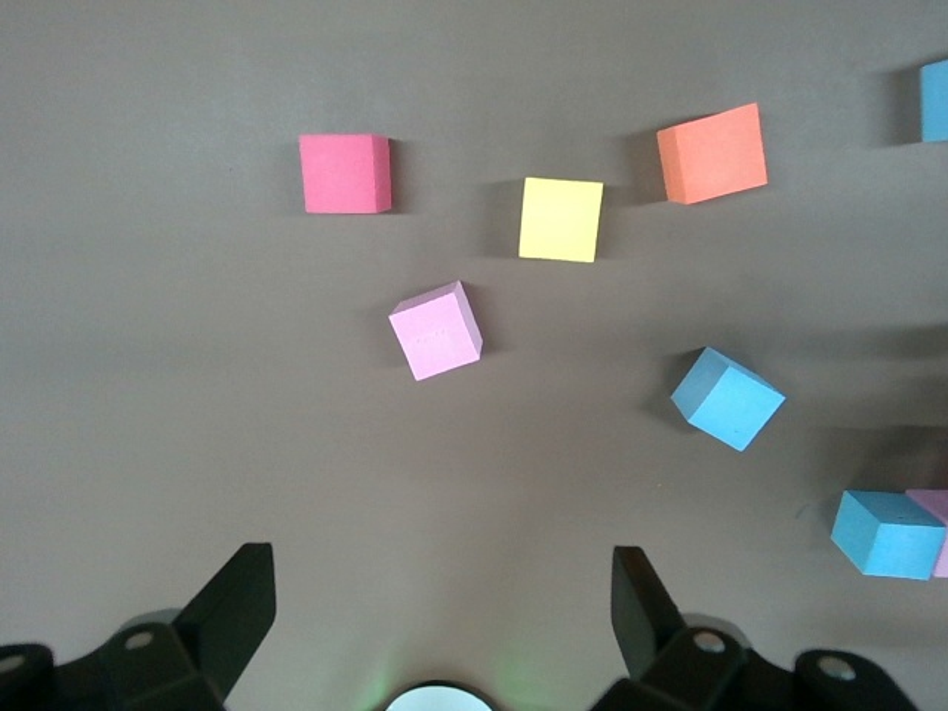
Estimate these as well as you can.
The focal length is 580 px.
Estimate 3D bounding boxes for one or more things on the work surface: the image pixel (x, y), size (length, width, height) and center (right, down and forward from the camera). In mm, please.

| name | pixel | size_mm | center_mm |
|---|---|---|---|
| orange cube | [723, 153] | [68, 60, 62] | [187, -161, 464] |
| pink cube | [341, 174] | [65, 59, 60] | [-102, -152, 484] |
| blue cube | [720, 397] | [67, 64, 62] | [226, 34, 523] |

